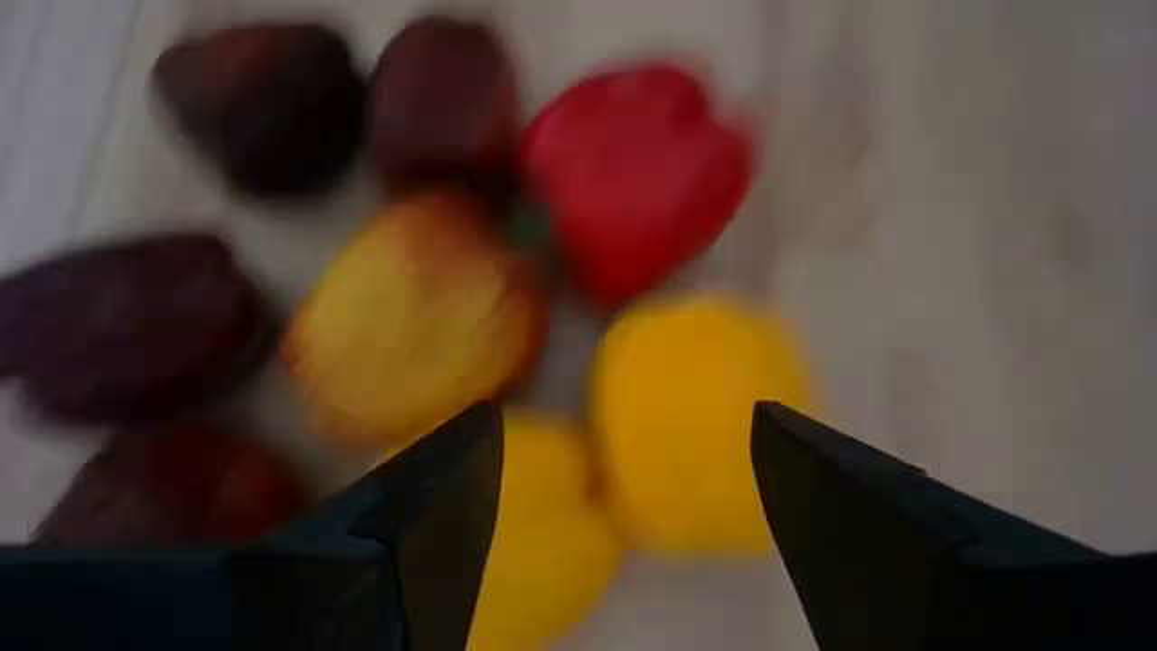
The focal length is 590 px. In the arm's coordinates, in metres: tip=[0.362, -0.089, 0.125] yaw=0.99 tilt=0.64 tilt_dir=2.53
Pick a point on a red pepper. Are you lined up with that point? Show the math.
Red pepper: at (637, 165)
Going straight down, the gripper lands at: (614, 461)
Error right in the picture ≈ 0.008 m
Error up in the picture ≈ 0.089 m
Picture right, in the arm's axes = (cos(yaw), sin(yaw)) = (cos(0.99), sin(0.99)) = (0.549, 0.836)
Picture up, in the arm's axes = (-sin(yaw), cos(yaw)) = (-0.836, 0.549)
Move = error right × picture right + error up × picture up = 0.008 × (0.549, 0.836) + 0.089 × (-0.836, 0.549) = (-0.070, 0.056) m
New position = tip + move = (0.362, -0.089) + (-0.070, 0.056) = (0.292, -0.033) m
Distance to move = √((-0.070)² + 0.056²) = 0.090 m
Lined up (within 0.02 m)? 0.090 ≥ 0.02, so no
